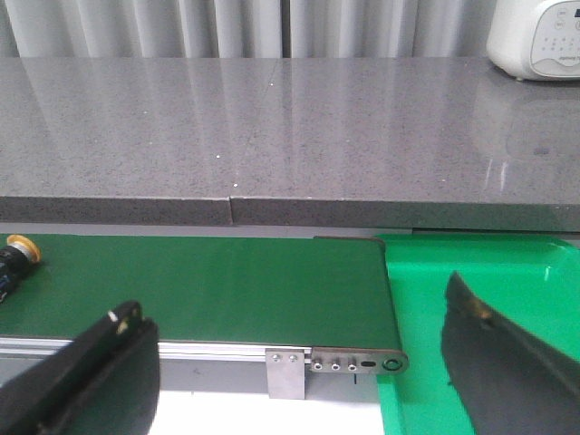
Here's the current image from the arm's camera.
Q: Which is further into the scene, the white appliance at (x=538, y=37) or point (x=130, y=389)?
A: It would be the white appliance at (x=538, y=37).
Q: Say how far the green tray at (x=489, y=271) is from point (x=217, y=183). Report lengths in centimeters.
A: Straight line: 35.7 centimeters.
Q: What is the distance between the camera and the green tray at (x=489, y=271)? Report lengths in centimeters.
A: About 55.5 centimeters.
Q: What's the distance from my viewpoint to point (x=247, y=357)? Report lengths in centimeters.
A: Point (x=247, y=357) sits about 38.6 centimeters away.
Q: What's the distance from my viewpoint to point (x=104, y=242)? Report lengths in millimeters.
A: About 503 millimeters.
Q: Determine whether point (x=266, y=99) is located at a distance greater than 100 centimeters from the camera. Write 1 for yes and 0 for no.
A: 0
